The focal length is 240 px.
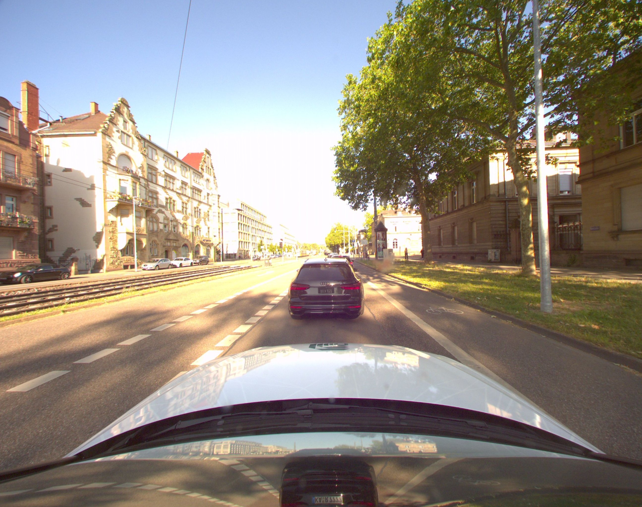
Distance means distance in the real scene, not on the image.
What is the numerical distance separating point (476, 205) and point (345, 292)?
22.6 metres

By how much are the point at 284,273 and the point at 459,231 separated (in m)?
19.2

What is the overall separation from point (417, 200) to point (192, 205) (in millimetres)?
41777

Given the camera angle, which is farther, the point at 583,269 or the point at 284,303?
the point at 583,269

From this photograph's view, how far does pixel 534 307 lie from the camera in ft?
18.3

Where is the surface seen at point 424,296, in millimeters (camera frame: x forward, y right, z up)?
(8216, 3389, -1515)

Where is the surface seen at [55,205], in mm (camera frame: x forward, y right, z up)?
(27842, -31313, 5309)

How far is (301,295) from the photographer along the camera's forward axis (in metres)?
5.34

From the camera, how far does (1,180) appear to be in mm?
19255

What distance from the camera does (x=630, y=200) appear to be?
11192 millimetres

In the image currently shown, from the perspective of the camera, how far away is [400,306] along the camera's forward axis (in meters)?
6.74

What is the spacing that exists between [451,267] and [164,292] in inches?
654

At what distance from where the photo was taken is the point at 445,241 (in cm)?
2901

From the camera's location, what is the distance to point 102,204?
27.7 metres

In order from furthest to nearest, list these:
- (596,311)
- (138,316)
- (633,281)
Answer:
(633,281) → (138,316) → (596,311)

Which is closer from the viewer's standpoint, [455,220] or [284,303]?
[284,303]

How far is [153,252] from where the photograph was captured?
35914 millimetres

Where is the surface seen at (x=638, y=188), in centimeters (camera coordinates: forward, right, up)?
(1086, 1417, 285)

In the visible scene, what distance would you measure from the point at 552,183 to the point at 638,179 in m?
11.5

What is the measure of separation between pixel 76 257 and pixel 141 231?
22.5 ft

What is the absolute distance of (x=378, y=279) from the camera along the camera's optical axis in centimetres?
1393

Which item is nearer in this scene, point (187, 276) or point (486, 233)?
point (187, 276)

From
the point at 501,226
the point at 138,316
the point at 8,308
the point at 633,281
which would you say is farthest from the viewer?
the point at 501,226
